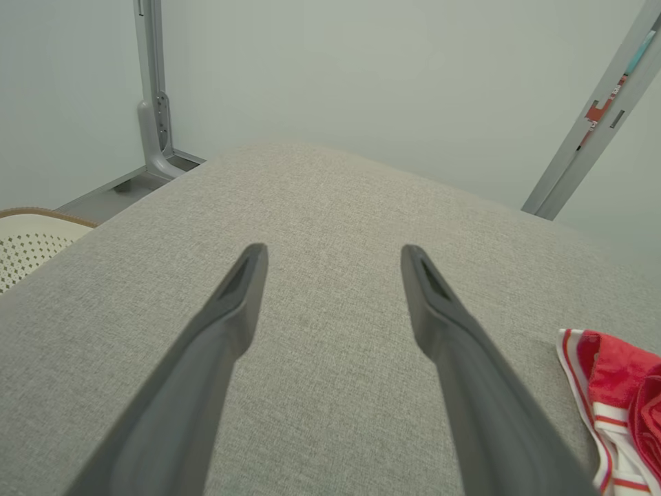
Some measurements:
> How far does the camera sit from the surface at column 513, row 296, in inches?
12.0
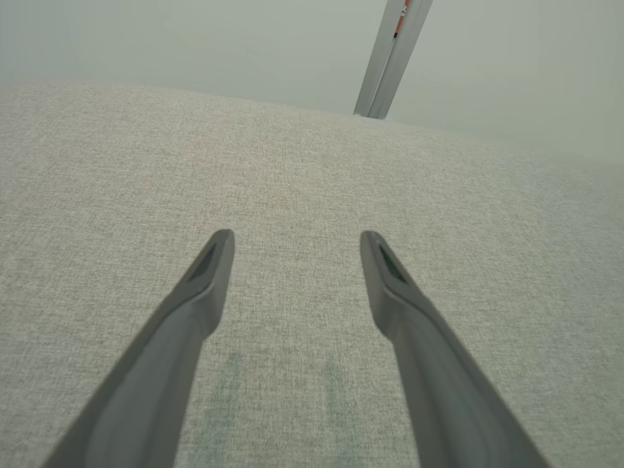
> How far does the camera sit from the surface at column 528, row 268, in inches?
9.2
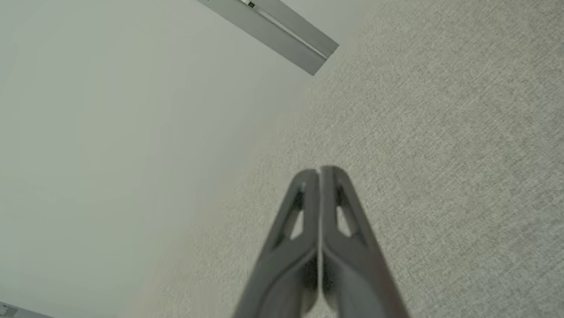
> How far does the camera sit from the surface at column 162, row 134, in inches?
33.6
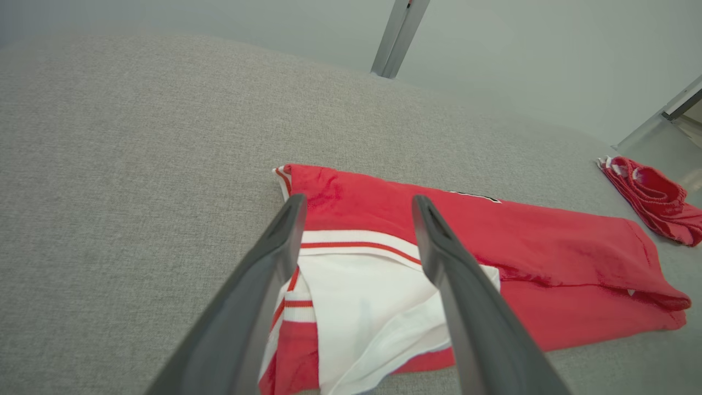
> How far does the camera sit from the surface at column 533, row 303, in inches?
8.7
